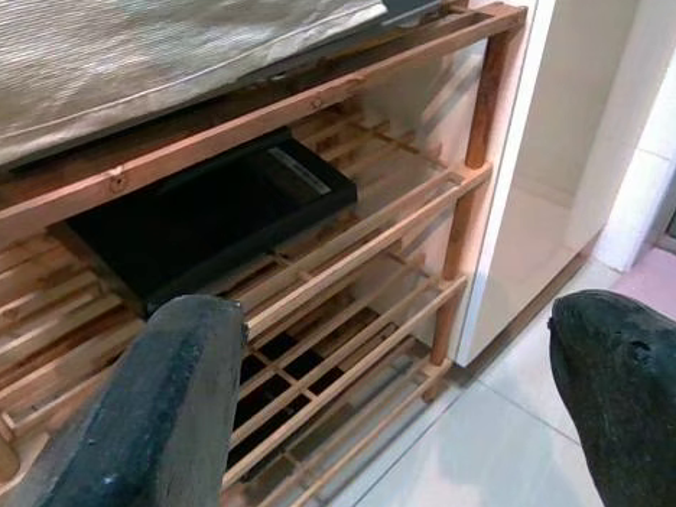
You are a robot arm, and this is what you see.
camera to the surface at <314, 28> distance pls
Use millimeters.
421 mm.
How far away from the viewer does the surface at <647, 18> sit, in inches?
32.8 in.
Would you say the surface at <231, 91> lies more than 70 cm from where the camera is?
No.
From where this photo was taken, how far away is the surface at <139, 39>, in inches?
12.9 in.
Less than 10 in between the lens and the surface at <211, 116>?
No.
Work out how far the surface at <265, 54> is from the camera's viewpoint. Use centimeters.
39.5 cm.
